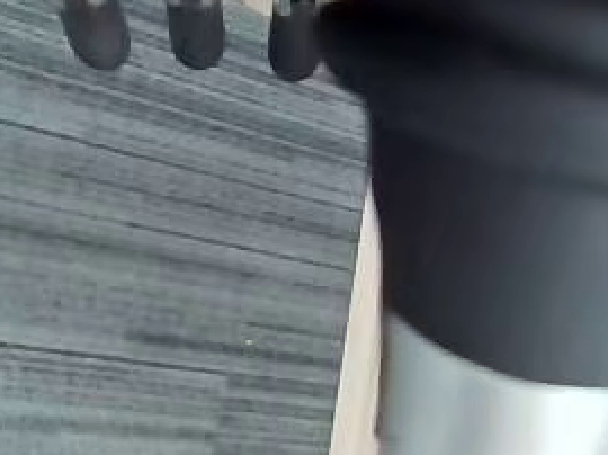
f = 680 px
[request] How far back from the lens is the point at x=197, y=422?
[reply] The distance between the lens and the point at x=197, y=422 is 24.4 in.
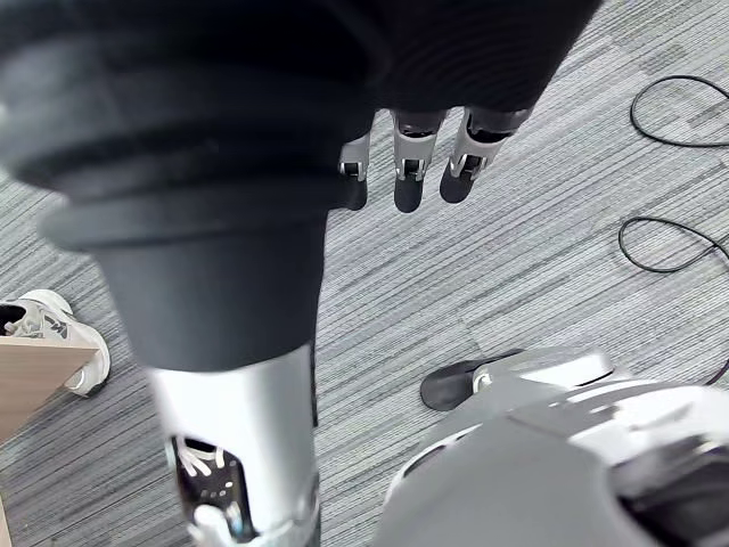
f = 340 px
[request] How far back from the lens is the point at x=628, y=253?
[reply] The distance between the lens and the point at x=628, y=253 is 21.4 in.
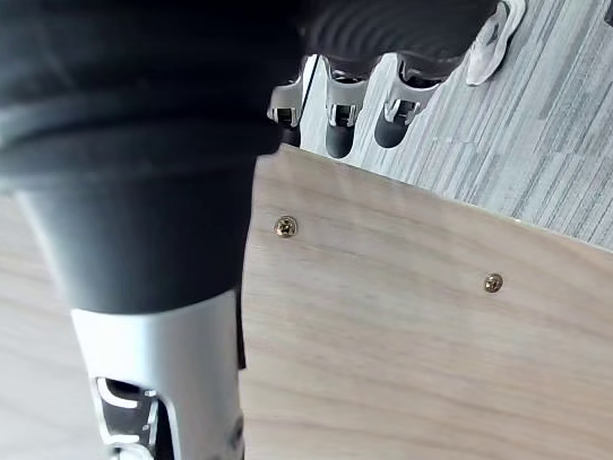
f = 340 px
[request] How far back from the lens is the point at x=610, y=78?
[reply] The distance between the lens and the point at x=610, y=78 is 31.8 in.
